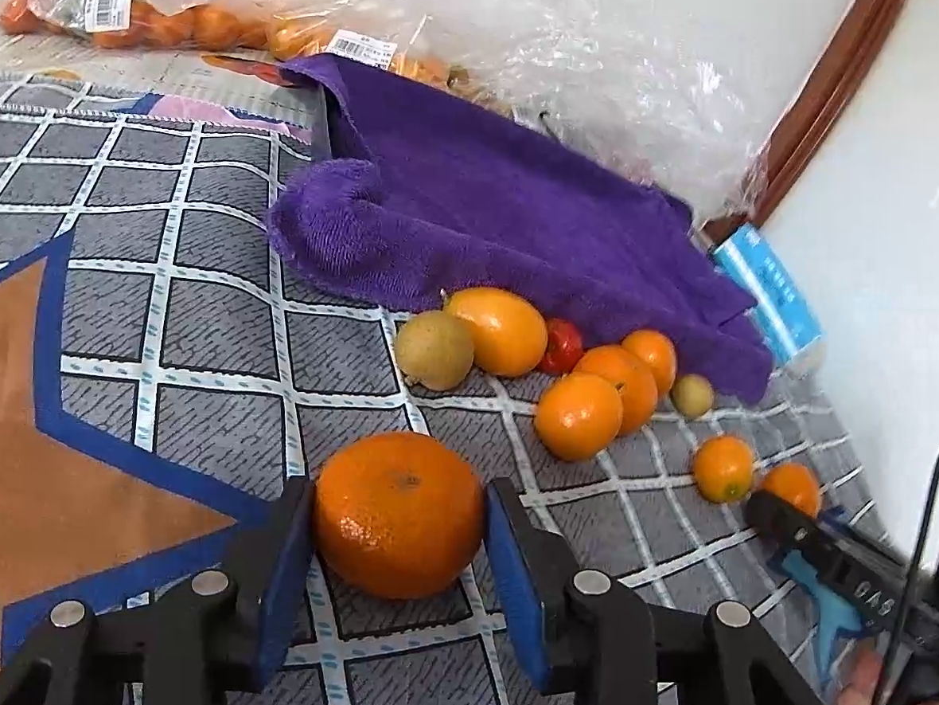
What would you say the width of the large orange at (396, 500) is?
3.9 centimetres
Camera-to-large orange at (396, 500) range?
10.3 centimetres
